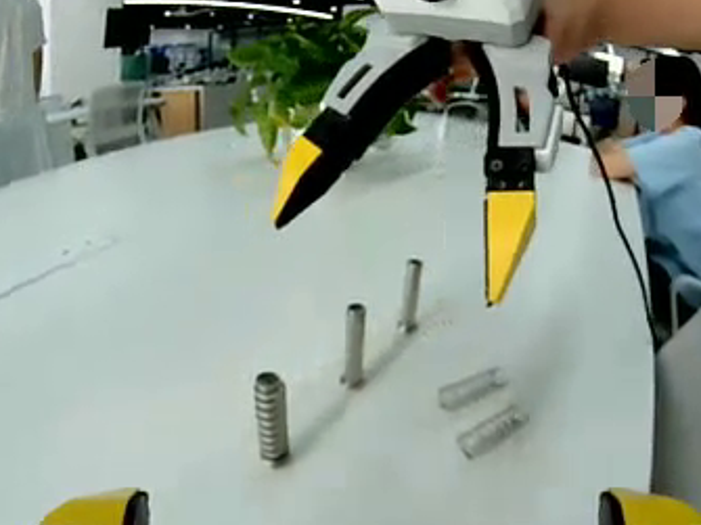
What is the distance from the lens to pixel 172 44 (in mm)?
5522

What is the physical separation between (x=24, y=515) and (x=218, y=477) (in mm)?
120

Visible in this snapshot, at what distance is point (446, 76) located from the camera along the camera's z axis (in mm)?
234

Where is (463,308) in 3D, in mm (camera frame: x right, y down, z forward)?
(99, 40, 379)

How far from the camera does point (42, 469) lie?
0.629 ft

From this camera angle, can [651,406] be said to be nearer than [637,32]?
No

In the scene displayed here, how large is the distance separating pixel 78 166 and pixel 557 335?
103.1 centimetres

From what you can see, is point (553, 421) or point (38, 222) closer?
point (553, 421)

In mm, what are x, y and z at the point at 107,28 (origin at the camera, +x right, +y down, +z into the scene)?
(-2149, -2141, 3113)

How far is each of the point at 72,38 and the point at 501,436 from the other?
6142 millimetres

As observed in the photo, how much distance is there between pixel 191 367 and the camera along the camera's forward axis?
0.290 meters

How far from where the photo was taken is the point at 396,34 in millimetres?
217

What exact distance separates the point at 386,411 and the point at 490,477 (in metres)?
0.078

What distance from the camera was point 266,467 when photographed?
217 millimetres

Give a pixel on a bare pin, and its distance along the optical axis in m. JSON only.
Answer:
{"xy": [354, 346], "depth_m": 0.266}

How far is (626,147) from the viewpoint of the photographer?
3.216 feet

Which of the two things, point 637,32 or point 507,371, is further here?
point 507,371

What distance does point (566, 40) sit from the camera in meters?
0.202
